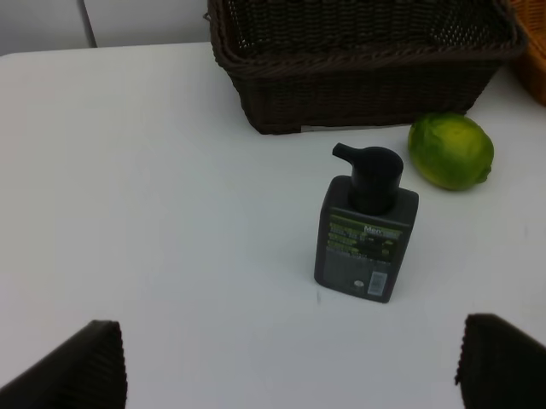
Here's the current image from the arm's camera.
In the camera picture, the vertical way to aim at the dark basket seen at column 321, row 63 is up.
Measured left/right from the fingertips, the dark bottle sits 59mm to the right.
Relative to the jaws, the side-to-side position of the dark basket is 37mm to the right.
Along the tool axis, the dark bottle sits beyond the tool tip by 214mm.
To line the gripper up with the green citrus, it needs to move 153mm to the right.
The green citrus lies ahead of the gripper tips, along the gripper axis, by 339mm.
